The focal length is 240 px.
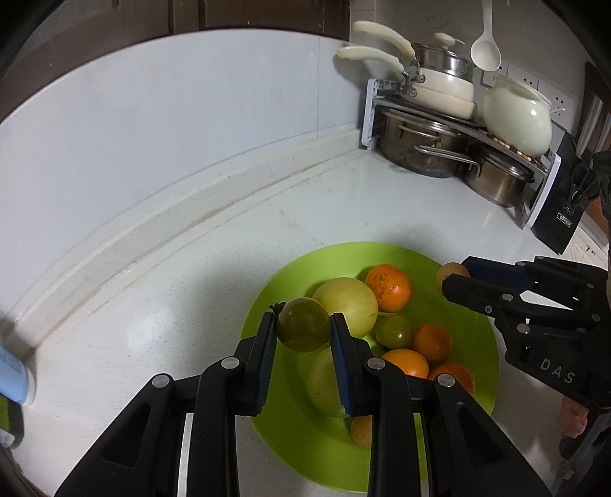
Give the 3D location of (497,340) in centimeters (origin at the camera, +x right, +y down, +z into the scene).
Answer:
(19.8, 8.2, 16.7)

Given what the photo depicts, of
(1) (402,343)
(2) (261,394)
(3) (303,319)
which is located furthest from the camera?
(1) (402,343)

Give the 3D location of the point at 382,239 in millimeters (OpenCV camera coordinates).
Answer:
(93, -24, 266)

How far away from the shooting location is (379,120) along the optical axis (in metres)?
0.415

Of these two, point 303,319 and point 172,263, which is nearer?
point 303,319

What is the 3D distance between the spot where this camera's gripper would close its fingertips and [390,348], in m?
0.077

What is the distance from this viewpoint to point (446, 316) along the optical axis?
18.1 centimetres

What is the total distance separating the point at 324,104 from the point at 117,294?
16.89 inches

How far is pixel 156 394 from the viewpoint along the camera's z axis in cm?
5.3

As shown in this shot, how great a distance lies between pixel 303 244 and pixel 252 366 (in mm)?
195

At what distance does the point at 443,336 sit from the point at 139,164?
0.333 m

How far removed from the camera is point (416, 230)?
11.04 inches

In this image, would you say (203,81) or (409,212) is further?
(409,212)

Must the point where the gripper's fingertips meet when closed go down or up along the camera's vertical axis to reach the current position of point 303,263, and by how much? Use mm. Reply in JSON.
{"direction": "up", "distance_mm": 32}

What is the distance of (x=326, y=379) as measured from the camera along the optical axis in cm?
12.0

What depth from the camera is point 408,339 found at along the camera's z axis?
0.155m

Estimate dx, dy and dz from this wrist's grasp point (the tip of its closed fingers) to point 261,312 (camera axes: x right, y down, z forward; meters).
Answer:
(-0.032, 0.006, 0.047)

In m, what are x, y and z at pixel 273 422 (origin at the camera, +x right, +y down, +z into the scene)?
(-0.019, 0.103, 0.122)

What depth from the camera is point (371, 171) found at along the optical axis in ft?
1.292

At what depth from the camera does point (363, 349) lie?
8.4 cm

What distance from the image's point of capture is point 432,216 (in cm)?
30.3

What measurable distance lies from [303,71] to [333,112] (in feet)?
0.383

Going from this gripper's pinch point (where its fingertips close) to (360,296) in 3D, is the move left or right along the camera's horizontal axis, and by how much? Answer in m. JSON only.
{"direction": "right", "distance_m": 0.040}

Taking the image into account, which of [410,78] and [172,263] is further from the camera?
[410,78]

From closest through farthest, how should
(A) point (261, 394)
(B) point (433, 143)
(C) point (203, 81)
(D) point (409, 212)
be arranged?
(A) point (261, 394), (C) point (203, 81), (D) point (409, 212), (B) point (433, 143)

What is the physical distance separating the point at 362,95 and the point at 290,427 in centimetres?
55.7

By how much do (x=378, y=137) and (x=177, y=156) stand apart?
16.18 inches
